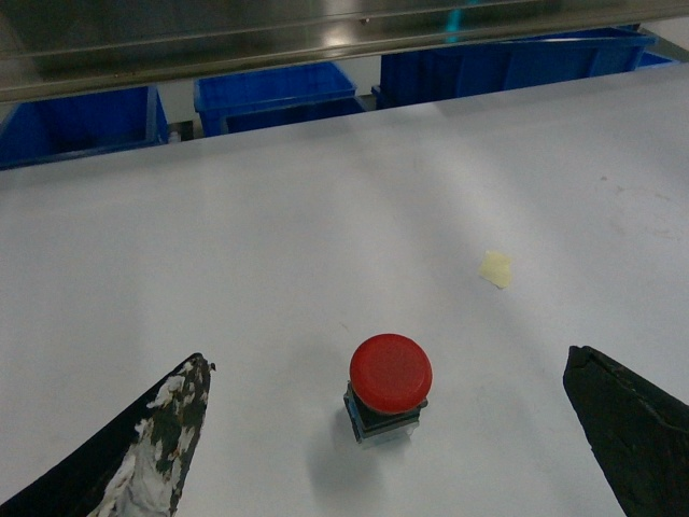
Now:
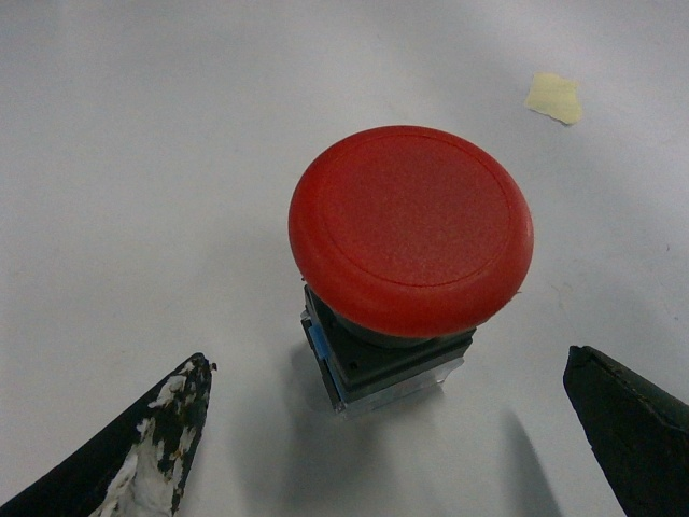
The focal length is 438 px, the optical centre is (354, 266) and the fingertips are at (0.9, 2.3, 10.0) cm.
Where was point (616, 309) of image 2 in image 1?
[507, 404]
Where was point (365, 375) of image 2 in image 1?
[373, 428]
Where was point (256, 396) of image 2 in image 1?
[318, 434]
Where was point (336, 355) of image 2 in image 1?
[360, 416]
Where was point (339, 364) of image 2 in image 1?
[361, 420]
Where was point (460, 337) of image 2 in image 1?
[413, 412]
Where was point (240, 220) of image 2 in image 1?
[311, 337]
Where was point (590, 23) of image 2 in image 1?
[527, 215]
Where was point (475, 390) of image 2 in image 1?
[426, 441]
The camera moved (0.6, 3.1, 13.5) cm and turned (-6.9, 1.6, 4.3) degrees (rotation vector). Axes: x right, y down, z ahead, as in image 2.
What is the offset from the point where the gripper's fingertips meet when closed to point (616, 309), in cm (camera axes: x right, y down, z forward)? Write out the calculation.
In image 1: (507, 404)
Lens distortion: small
With the camera's turn undone = (507, 404) rotated by (6.9, -1.6, -4.3) degrees = (497, 336)
Shift in x = 497 − 616 = -119 px
Pixels from centre = 497 − 354 = 143 px
Depth = (focal length × move right − pixels from centre × move ahead) ÷ shift = (438 × 0.6 − 143 × 13.5) ÷ (-119) = (262.8 − 1930.5) ÷ (-119) = -1667.7 ÷ (-119) = 14.0 cm
Right of the camera = (x − centre x) × depth ÷ focal length = (616 − 354) × 14.0 ÷ 438 = 8.4 cm
Down from the camera = (y − centre y) × depth ÷ focal length = (309 − 266) × 14.0 ÷ 438 = 1.4 cm
Offset = (right, down, depth) − fingertips = (8.4, 1.4, 14.0) − (0.9, 2.3, 10.0) = (7.5, -0.9, 4.0) cm
Between the fingers? no
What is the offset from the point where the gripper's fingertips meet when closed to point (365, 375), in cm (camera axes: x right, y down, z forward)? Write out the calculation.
In image 1: (373, 428)
Lens distortion: small
With the camera's turn undone = (373, 428) rotated by (6.9, -1.6, -4.3) degrees = (370, 369)
Shift in y = 369 − 375 = -6 px, too small to triangulate
Depth by eye ≈ 9.1 cm
Right of the camera = (x − centre x) × depth ÷ focal length = (365 − 354) × 9.1 ÷ 438 = 0.2 cm
Down from the camera = (y − centre y) × depth ÷ focal length = (375 − 266) × 9.1 ÷ 438 = 2.3 cm
Offset = (right, down, depth) − fingertips = (0.2, 2.3, 9.1) − (0.9, 2.3, 10.0) = (-0.7, 0.0, -0.9) cm
Between the fingers? yes
